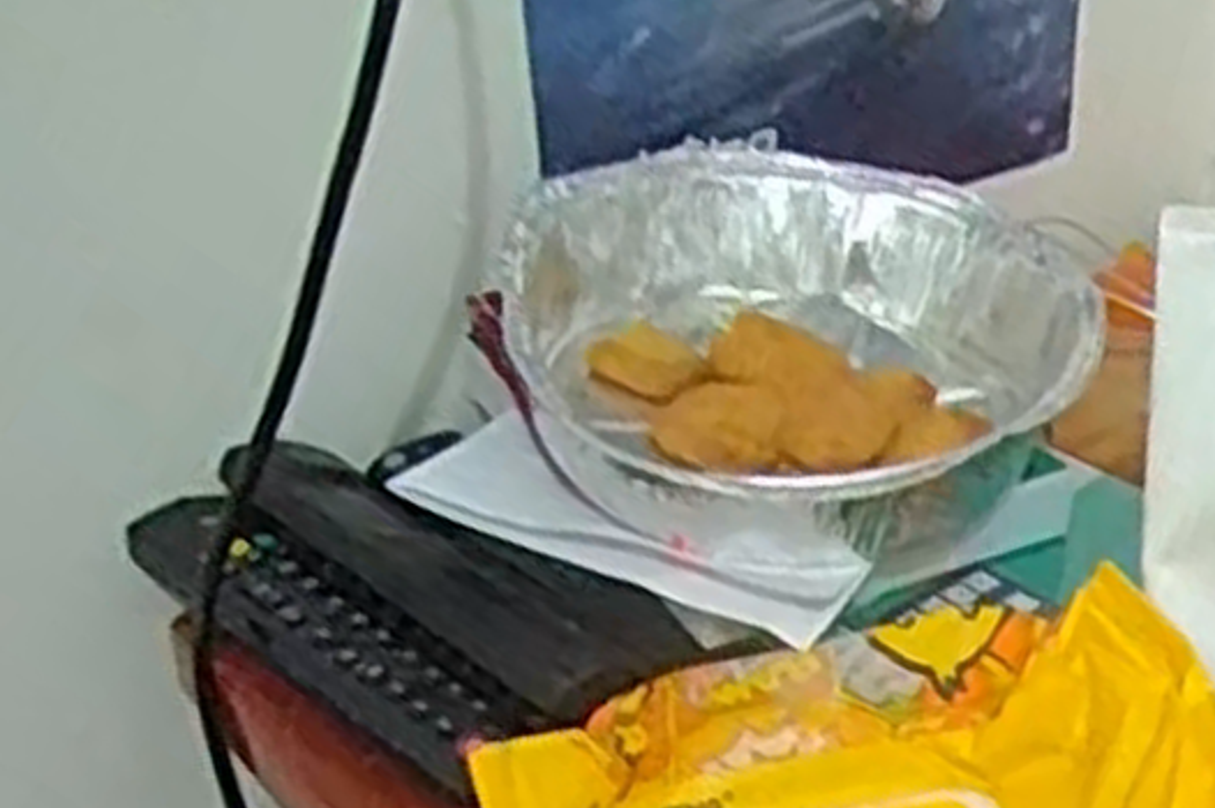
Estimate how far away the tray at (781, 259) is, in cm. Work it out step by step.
Edge pixels: (495, 262), (1079, 394)
Physical size ≈ 19.4 cm
Size in pixels = √((1079 - 495)² + (394 - 262)²) = 599 px
Focal length ≈ 1830 px
Distance from the camera = focal length × physical size / size in pixels = 1830 × 19.4 / 599 = 59.3 cm
